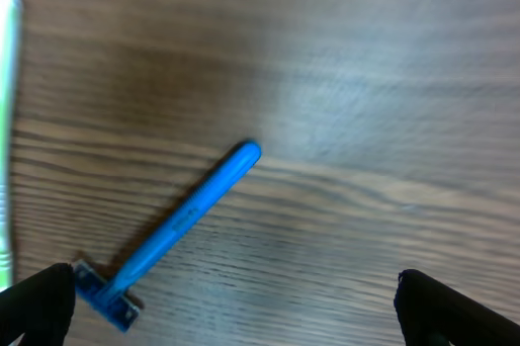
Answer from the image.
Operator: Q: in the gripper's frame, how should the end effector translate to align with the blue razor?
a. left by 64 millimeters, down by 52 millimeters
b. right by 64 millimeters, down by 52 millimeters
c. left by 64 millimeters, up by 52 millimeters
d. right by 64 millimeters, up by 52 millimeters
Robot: a.
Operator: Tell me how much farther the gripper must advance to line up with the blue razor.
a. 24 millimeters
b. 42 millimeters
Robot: b.
